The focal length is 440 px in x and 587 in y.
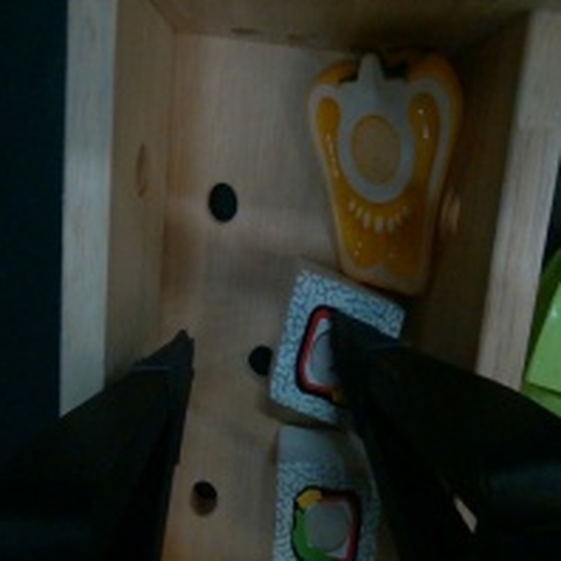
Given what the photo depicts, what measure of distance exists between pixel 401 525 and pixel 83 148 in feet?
0.330

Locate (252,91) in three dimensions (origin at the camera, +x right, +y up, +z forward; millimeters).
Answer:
(-9, 46, 142)

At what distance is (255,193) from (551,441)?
0.098 metres

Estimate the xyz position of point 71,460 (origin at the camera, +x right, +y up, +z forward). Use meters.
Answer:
(-0.038, -0.025, 0.077)

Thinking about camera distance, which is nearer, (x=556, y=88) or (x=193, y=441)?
(x=556, y=88)

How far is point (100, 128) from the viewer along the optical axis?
0.095m

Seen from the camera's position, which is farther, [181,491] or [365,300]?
[181,491]

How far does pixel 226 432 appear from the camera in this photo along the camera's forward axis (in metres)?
0.163

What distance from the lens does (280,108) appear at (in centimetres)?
14.3

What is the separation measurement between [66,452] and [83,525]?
1.5 centimetres

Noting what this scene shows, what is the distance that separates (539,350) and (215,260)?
0.339ft

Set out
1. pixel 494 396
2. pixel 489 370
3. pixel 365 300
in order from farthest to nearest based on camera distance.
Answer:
pixel 365 300, pixel 489 370, pixel 494 396

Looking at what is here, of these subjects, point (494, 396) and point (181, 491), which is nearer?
point (494, 396)

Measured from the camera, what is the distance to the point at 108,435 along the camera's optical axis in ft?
0.277

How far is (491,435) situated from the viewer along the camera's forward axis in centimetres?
7.9

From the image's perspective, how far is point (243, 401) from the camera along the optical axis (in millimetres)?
160

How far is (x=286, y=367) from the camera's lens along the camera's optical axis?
0.462 ft

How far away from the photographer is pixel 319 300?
0.140 m

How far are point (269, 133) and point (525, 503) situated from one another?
10.4 centimetres

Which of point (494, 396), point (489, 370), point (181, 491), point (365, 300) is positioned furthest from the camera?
point (181, 491)

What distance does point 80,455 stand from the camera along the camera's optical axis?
0.257 ft

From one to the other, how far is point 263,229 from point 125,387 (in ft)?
0.212

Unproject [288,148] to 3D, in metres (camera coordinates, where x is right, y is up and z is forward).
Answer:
(0.003, 0.033, 0.145)
